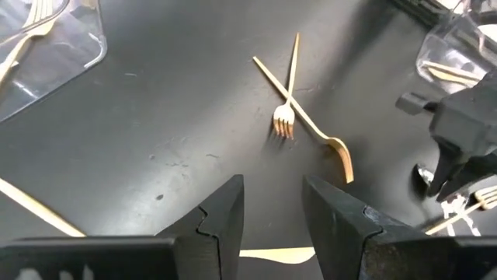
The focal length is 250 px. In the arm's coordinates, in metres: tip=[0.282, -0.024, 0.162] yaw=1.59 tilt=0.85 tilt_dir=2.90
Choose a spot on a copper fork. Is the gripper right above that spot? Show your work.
Copper fork: at (283, 123)
Going straight down, the gripper lands at: (216, 232)
Offset right in the image ≈ 0.078 m
Offset up in the image ≈ 0.134 m
Image right, in the arm's axes = (cos(yaw), sin(yaw)) = (cos(1.59), sin(1.59)) = (-0.019, 1.000)
Image up, in the arm's axes = (-sin(yaw), cos(yaw)) = (-1.000, -0.019)
Move = offset right × image right + offset up × image up = 0.078 × (-0.019, 1.000) + 0.134 × (-1.000, -0.019) = (-0.135, 0.075) m
New position = tip + move = (0.282, -0.024) + (-0.135, 0.075) = (0.147, 0.051) m
Length of the move = √((-0.135)² + 0.075²) = 0.154 m
Lined up (within 0.02 m)? 0.154 ≥ 0.02, so no
